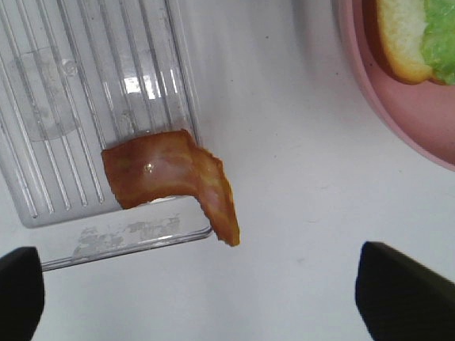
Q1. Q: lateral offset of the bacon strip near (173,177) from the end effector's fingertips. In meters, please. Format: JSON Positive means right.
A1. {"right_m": -0.014}

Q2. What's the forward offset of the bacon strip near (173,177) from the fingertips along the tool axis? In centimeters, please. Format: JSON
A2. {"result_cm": 12.4}

